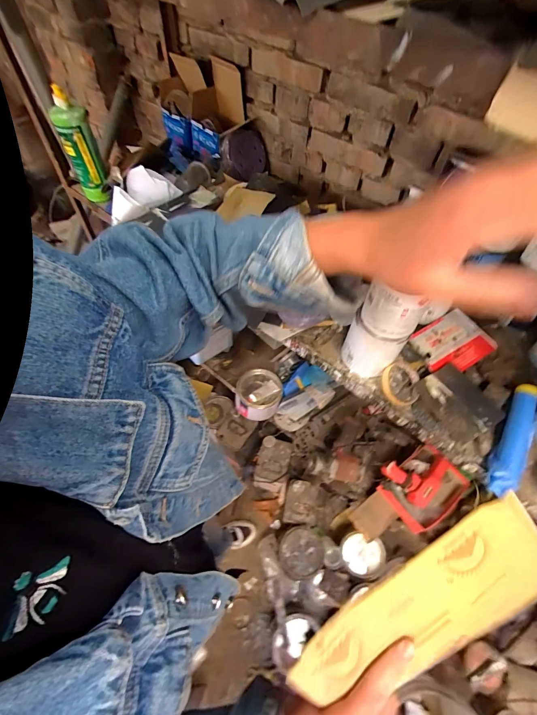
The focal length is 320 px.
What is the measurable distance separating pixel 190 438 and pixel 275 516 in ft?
4.06

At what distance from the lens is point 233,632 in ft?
3.86

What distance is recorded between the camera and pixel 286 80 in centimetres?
89.7

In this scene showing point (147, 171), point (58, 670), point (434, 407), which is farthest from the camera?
point (147, 171)

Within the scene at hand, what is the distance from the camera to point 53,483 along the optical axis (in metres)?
0.20

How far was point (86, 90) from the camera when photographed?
127.2 cm

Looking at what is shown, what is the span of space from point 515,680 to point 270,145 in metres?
1.92

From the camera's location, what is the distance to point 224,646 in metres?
1.16

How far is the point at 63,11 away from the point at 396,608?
178.3cm

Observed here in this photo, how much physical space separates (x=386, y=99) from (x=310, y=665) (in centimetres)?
104.2

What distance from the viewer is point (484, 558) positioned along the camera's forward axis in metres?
0.26

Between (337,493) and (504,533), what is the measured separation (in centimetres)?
121.6

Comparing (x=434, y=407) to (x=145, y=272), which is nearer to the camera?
(x=145, y=272)

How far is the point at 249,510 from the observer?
1381mm

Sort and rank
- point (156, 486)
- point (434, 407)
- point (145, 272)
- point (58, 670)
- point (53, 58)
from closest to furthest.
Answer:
point (58, 670) < point (156, 486) < point (145, 272) < point (434, 407) < point (53, 58)

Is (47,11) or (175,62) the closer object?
(175,62)

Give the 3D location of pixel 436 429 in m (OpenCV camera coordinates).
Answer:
(0.315, 0.135, 0.597)

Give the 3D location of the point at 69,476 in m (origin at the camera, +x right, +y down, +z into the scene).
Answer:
(-0.126, 0.076, 0.202)

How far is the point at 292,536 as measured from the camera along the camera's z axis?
1.18 metres

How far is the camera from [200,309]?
34.9cm

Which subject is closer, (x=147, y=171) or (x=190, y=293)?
(x=190, y=293)

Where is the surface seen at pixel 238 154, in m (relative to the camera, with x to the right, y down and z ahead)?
(-0.101, -0.679, 1.066)

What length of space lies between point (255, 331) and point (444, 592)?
54.4cm
